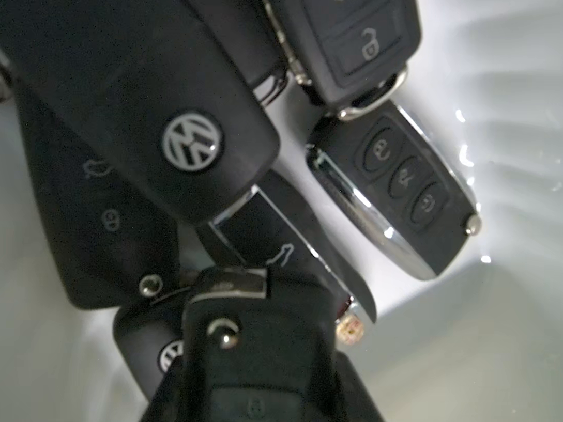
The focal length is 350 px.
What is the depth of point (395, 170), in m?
0.098
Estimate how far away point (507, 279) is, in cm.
13.3
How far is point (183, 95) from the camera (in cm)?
6.6
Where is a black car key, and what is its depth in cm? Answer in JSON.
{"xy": [374, 163], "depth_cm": 9.6}
